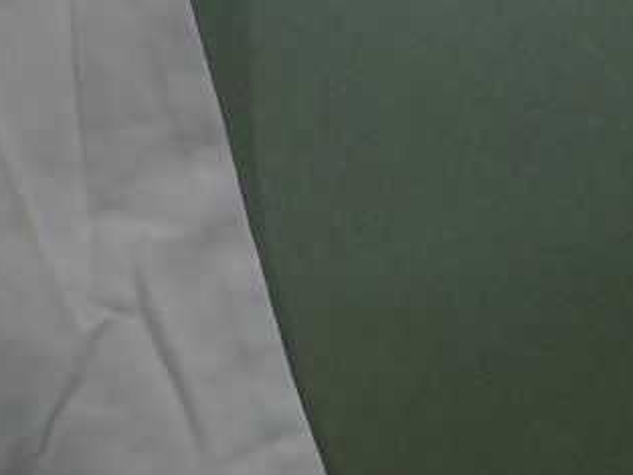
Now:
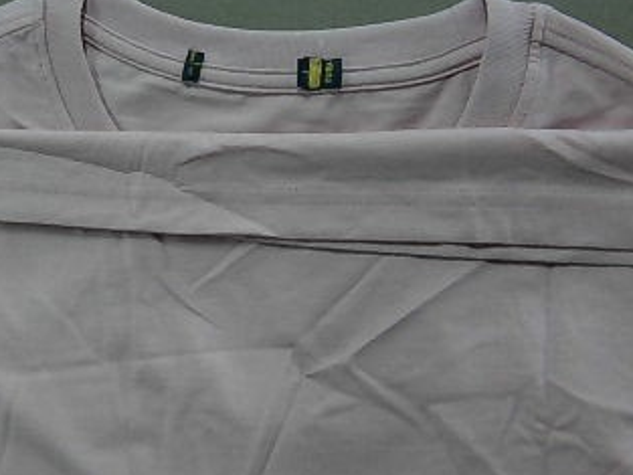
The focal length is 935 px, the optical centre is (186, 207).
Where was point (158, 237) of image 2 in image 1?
out of view
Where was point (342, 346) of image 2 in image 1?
out of view
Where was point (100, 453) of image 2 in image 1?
out of view
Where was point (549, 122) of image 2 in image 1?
out of view
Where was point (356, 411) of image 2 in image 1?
out of view
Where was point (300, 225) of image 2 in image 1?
out of view
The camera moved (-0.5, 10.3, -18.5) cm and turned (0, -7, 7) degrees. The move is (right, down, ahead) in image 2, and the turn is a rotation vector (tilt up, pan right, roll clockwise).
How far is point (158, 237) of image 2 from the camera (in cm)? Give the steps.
Match in image 1: out of view, so can't triangulate
Depth ≈ 37.3 cm
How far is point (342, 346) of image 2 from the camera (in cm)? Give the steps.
Match in image 1: out of view, so can't triangulate
Depth ≈ 35.0 cm
